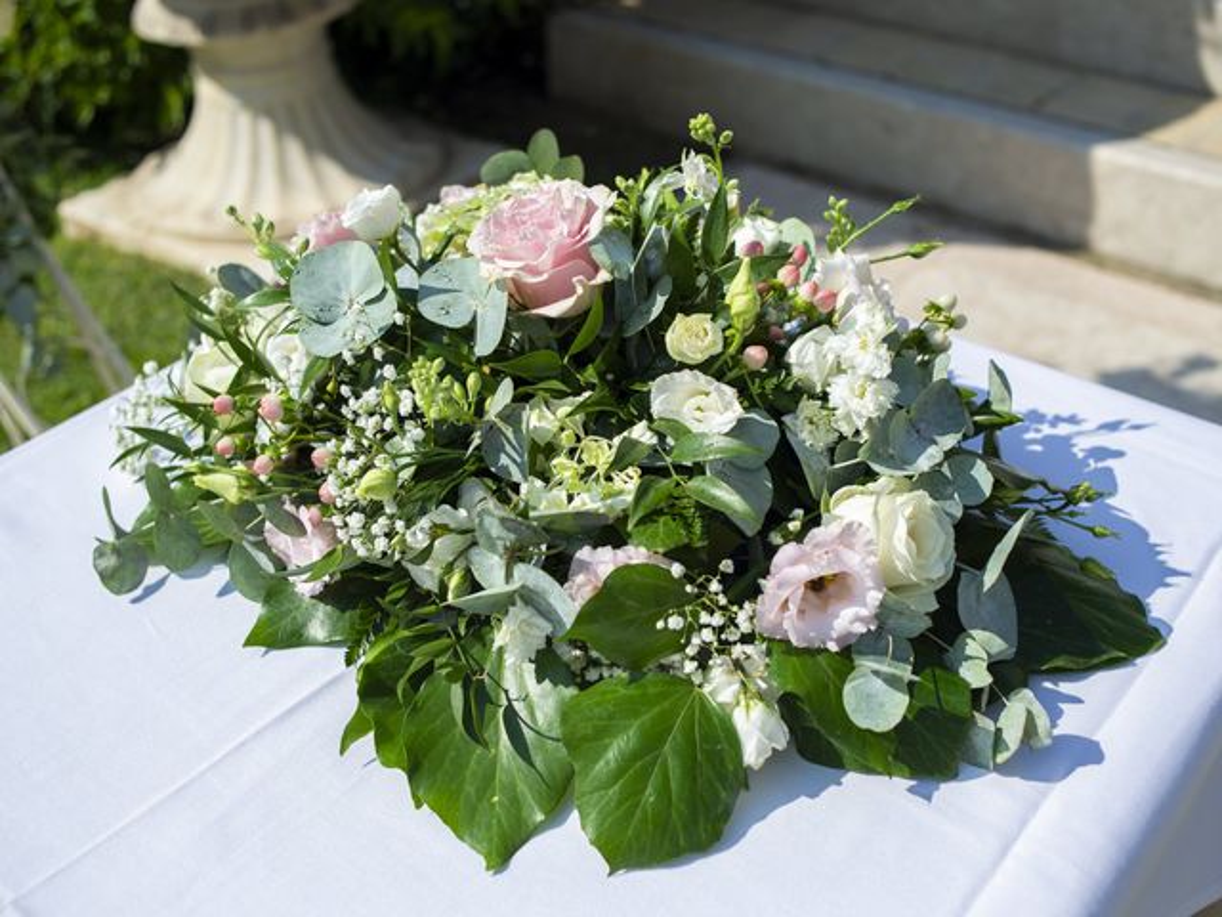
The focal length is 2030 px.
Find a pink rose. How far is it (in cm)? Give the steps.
Pixel: (547, 245)
Opposite edges: (522, 306), (571, 180)
Size in pixels = √((571 - 522)² + (306 - 180)²) = 135 px
Real size ≈ 6.5 cm
Depth = focal length × real size / size in pixels = 2030 × 6.5 / 135 = 97.7 cm
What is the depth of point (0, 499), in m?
1.205
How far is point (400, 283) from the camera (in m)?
1.015
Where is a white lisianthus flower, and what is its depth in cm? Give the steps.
Pixel: (904, 535)
Opposite edges: (863, 486), (940, 587)
Size in pixels = √((940 - 863)² + (587 - 486)²) = 127 px
Real size ≈ 5.9 cm
Depth = focal length × real size / size in pixels = 2030 × 5.9 / 127 = 94.3 cm
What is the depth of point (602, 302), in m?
0.996
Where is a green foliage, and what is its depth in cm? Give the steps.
Pixel: (652, 768)
Opposite edges: (627, 679), (674, 856)
Size in pixels = √((674 - 627)² + (856 - 679)²) = 183 px
Real size ≈ 8.4 cm
Depth = focal length × real size / size in pixels = 2030 × 8.4 / 183 = 93.2 cm
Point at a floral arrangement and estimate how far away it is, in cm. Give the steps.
Pixel: (613, 497)
Opposite edges: (140, 390), (1156, 635)
Size in pixels = √((1156 - 140)² + (635 - 390)²) = 1045 px
Real size ≈ 50.4 cm
Depth = focal length × real size / size in pixels = 2030 × 50.4 / 1045 = 97.9 cm
